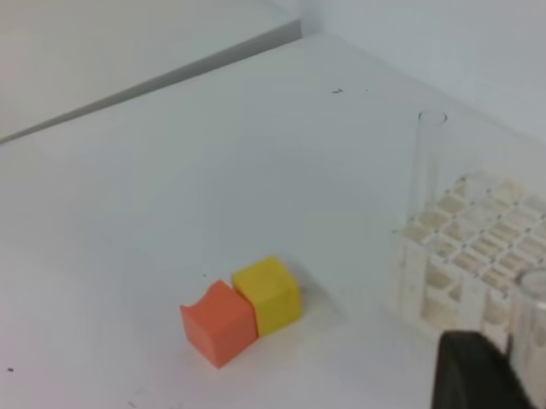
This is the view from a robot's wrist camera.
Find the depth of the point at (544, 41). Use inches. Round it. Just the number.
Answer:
19
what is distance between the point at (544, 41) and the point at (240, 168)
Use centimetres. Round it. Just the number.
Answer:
25
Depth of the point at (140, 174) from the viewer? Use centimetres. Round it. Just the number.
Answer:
54
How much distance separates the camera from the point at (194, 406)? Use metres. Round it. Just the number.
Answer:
0.36
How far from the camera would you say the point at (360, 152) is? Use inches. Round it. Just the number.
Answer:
21
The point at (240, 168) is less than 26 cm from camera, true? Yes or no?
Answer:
no
